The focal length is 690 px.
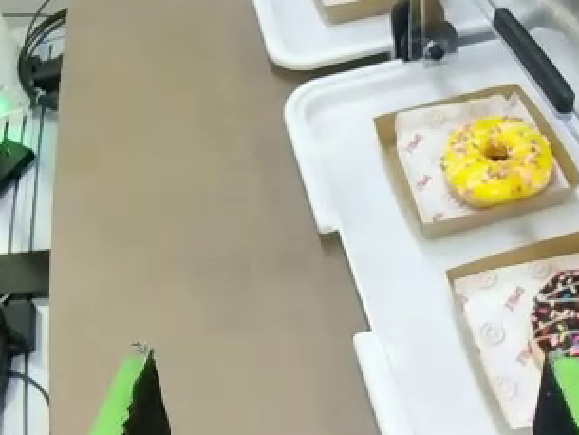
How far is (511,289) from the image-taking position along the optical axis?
0.495 metres

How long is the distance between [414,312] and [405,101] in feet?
0.765

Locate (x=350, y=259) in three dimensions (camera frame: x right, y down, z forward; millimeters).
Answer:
(47, 33, 533)

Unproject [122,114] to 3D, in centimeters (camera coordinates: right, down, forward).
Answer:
(-17.7, -10.7, 70.8)

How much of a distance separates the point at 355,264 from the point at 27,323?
0.403 metres

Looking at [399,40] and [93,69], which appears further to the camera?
[93,69]

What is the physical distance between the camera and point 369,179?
59.2 cm

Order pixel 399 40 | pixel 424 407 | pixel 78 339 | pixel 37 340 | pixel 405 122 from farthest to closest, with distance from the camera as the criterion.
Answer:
pixel 37 340
pixel 399 40
pixel 405 122
pixel 78 339
pixel 424 407

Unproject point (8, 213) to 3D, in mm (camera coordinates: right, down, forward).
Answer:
(-370, -1, 855)

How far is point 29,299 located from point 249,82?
1.149ft

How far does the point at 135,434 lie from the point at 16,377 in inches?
25.24

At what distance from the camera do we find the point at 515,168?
1.745 feet

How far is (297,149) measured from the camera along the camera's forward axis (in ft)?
1.962

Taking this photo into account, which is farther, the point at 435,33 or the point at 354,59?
the point at 354,59

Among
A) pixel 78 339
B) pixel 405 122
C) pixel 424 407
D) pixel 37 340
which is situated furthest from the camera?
pixel 37 340

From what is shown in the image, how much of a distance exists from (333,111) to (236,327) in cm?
23.5

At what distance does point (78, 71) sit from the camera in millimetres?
773

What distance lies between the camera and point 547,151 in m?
0.542

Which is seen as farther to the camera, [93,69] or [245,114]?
[93,69]

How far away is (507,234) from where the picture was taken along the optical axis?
0.533m

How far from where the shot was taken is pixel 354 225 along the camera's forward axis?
0.563 meters

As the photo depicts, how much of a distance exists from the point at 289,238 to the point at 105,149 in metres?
0.230

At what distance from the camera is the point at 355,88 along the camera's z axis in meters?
0.647
